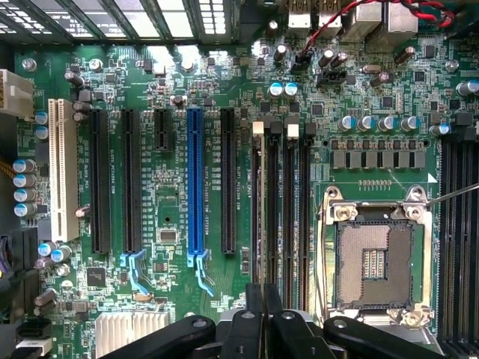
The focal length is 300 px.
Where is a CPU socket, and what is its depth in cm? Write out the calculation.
Location: (373, 262)
Edges: (371, 201), (372, 320)
Size in the image = √((372 - 371)² + (320 - 201)²) = 119 px
Real size ≈ 7.9 cm
Depth = focal length · real size / size in the image = 300 · 7.9 / 119 = 19.9 cm
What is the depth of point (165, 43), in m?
0.187
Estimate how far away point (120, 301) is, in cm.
19.3
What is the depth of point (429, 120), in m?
0.191
